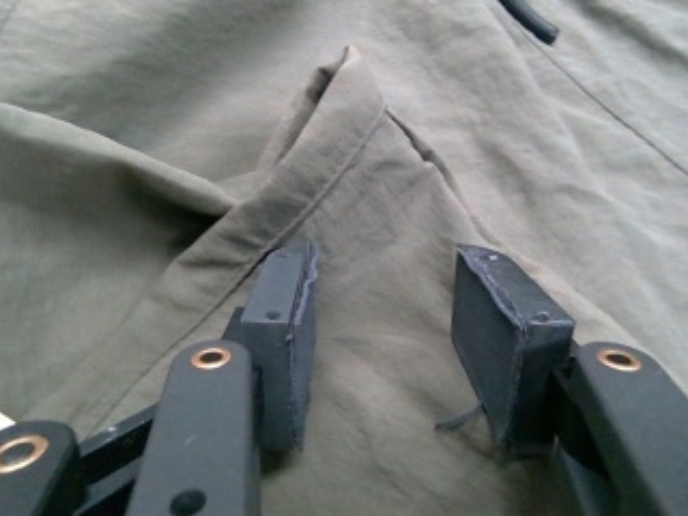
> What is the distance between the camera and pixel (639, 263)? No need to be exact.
14 centimeters
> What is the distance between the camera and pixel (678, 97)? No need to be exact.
19 centimeters
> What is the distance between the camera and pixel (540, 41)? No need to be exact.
19 centimeters
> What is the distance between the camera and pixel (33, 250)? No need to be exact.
11 centimeters
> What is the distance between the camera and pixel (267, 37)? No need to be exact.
17 centimeters
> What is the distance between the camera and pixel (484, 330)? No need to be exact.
8 centimeters
